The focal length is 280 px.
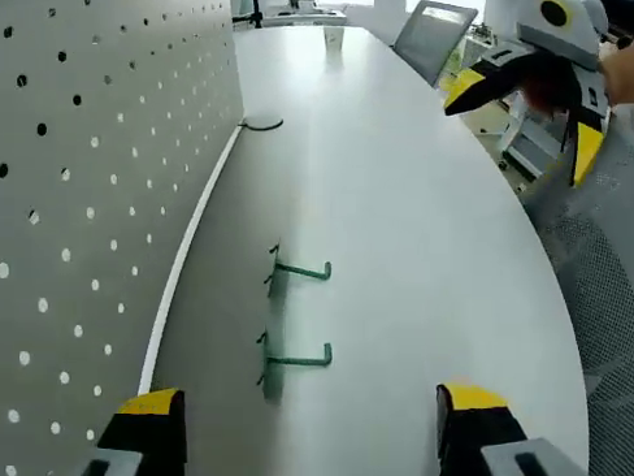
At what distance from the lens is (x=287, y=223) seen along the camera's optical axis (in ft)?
0.765

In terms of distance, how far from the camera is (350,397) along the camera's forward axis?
0.471ft

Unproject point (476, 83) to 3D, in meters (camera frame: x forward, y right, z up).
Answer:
(0.156, 0.118, 0.117)

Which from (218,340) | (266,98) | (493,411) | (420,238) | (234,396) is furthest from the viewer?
(266,98)

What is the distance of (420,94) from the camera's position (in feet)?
1.551

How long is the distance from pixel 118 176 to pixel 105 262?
1.90 inches

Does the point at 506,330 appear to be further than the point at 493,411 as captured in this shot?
Yes

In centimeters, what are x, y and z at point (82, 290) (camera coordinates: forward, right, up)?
(9.4, -11.2, -2.2)

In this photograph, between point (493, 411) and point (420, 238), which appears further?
point (420, 238)

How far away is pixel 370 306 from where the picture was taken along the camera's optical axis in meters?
0.184

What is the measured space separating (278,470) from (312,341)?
8.6 cm

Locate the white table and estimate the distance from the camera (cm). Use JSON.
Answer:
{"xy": [409, 206], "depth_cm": 25.1}

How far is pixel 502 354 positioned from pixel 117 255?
26.3 centimetres

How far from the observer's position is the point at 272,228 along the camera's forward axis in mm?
230

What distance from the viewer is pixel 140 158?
0.467ft

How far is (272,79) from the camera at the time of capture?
501 millimetres

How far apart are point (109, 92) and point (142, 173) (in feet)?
0.194

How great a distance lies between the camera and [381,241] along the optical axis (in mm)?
222
